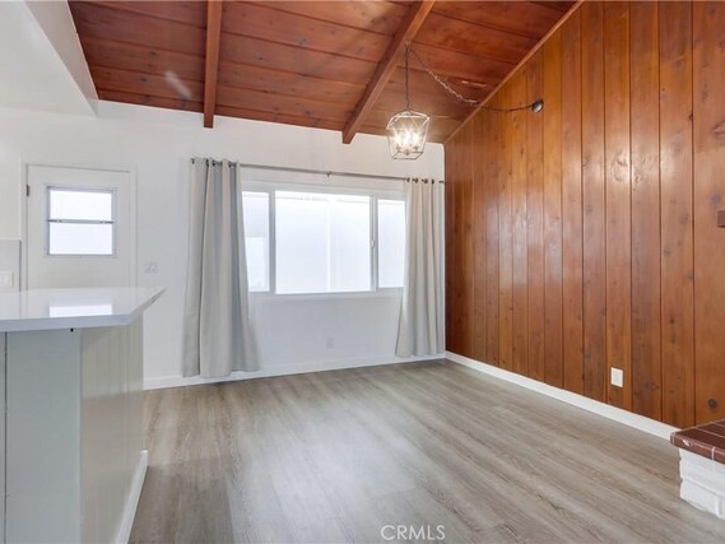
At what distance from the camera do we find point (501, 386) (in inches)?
147

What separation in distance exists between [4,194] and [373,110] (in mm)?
3342

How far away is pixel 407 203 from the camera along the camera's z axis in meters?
4.47

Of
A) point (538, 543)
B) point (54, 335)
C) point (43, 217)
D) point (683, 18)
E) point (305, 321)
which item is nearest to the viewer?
point (54, 335)

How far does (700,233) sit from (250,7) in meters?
3.40

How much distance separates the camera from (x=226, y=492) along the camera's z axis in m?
1.97

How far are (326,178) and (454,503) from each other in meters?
3.26

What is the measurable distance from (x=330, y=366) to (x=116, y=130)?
3.05m

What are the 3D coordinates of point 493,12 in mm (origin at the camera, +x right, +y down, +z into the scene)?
(1070, -2126, 3214)

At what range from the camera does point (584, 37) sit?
3149 millimetres

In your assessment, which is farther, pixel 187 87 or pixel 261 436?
pixel 187 87

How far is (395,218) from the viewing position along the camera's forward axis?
4643mm

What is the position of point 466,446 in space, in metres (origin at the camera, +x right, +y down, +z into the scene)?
(0.66, 1.11, 2.49)

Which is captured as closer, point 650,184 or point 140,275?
point 650,184

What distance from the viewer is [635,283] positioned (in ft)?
9.22

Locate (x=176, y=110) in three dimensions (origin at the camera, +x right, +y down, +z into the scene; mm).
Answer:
(-1754, -1523, 3634)

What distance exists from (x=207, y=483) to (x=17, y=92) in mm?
3104

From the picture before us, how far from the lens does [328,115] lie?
13.2ft

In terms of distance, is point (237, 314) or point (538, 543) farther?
point (237, 314)

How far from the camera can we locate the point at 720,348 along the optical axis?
2344 millimetres

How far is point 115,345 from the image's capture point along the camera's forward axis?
1.45 meters

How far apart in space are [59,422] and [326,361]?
10.8 ft

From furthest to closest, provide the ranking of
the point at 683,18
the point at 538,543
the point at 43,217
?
the point at 43,217, the point at 683,18, the point at 538,543
